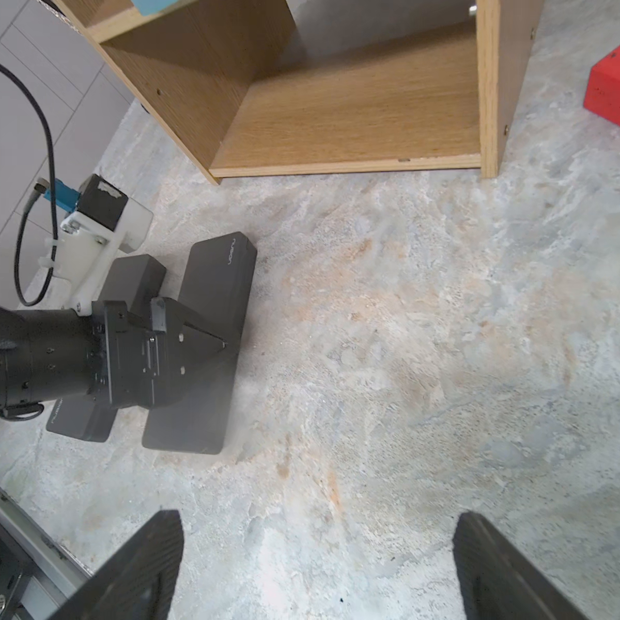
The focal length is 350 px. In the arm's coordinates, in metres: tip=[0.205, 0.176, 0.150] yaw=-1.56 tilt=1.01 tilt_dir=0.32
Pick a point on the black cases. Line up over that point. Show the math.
Black cases: pixel (216, 279)
Spot straight below the gripper: (433, 519)
Offset right in the image ≈ -0.176 m
Offset up in the image ≈ 0.193 m
Image right, in the arm's axes = (cos(yaw), sin(yaw)) = (cos(-1.56), sin(-1.56)) = (0.011, -1.000)
Image up, in the arm's axes = (-sin(yaw), cos(yaw)) = (1.000, 0.011)
Move = offset right × image right + offset up × image up = -0.176 × (0.011, -1.000) + 0.193 × (1.000, 0.011) = (0.191, 0.178) m
Target = tip + move = (0.205, 0.176) + (0.191, 0.178) = (0.396, 0.354) m
Length of the move = √(0.191² + 0.178²) = 0.261 m
Lined up to begin with (within 0.02 m)? 0.261 ≥ 0.02, so no
